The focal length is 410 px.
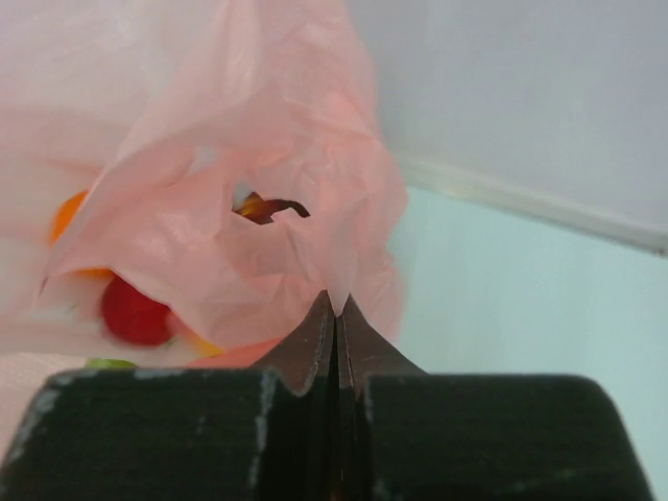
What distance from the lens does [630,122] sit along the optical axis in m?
0.339

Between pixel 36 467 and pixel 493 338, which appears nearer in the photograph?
pixel 36 467

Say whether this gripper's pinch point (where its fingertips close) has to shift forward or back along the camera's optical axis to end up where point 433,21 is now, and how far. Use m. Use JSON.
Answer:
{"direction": "forward", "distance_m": 0.159}

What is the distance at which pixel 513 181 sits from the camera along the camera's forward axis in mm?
438

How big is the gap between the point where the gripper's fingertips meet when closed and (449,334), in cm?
30.0

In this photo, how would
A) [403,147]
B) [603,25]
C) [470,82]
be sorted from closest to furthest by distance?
[603,25] → [470,82] → [403,147]

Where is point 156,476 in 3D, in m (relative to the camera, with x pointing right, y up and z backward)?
(-0.014, -0.017, -0.031)

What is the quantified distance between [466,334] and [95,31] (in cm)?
48.1

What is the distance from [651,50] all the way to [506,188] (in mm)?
182

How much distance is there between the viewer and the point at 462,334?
0.419 m

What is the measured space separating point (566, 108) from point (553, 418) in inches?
14.91

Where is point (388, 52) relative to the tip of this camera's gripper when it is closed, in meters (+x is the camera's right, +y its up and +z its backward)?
(0.043, 0.181, -0.193)

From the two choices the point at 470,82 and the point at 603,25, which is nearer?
the point at 603,25

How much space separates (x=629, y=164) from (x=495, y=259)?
0.152m

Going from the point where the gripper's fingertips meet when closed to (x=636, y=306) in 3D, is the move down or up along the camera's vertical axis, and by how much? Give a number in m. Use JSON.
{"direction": "down", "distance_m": 0.045}

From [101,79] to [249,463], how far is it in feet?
1.746

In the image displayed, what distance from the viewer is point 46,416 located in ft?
0.111

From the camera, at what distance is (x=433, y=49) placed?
32.9cm

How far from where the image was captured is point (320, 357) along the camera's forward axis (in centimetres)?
8.8

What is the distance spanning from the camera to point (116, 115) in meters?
0.466

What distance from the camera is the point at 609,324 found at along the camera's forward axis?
0.436 meters

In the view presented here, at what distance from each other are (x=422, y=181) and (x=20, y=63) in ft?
1.534

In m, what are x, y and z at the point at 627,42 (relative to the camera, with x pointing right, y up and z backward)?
(0.201, 0.144, -0.286)

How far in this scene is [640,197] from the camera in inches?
16.18

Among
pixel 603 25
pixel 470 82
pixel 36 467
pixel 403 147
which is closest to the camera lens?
pixel 36 467

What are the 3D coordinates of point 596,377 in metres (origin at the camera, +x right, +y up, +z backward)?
(0.259, -0.128, -0.412)
